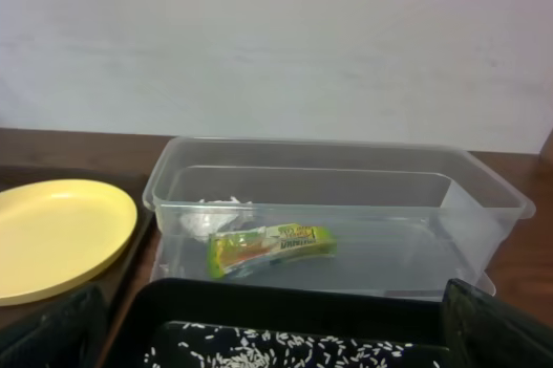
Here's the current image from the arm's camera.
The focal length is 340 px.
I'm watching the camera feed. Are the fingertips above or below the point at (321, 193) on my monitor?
Below
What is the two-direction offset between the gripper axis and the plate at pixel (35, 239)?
Left 24.1 centimeters and down 12.4 centimeters
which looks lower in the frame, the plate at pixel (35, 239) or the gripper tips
The gripper tips
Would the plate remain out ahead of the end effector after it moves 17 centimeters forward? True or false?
True
